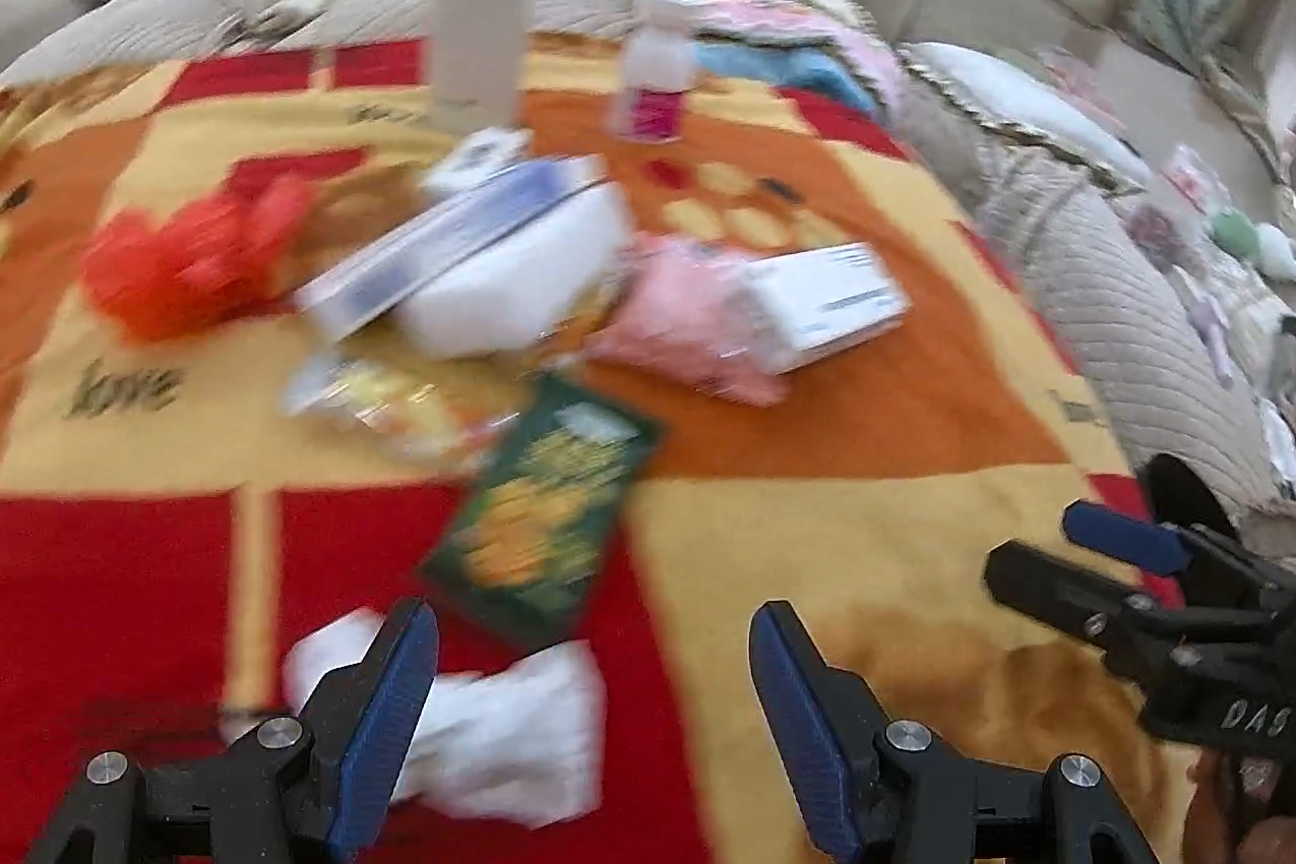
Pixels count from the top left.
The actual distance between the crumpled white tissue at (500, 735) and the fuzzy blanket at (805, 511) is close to 14.5cm.
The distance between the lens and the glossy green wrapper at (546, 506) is 19.8cm.
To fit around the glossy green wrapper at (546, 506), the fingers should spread 4.8cm.
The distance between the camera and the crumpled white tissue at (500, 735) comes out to 14.0cm.
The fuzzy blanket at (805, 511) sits 23.0cm from the camera.
